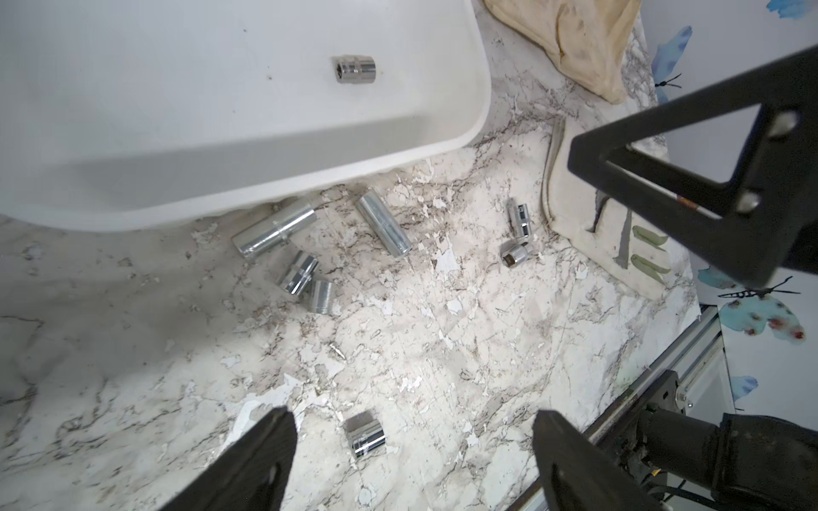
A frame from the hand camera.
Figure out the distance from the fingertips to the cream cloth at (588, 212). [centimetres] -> 33.9 cm
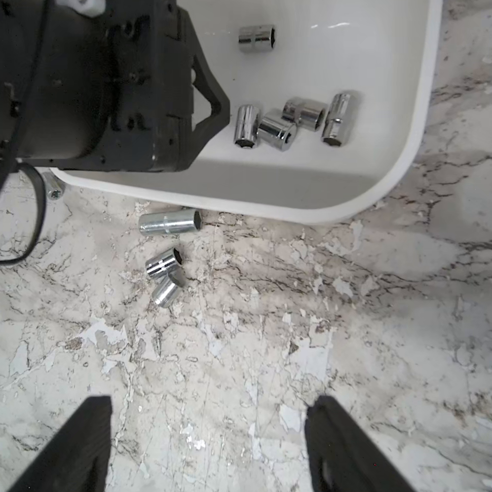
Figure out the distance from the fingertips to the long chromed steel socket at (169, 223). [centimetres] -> 17.6 cm
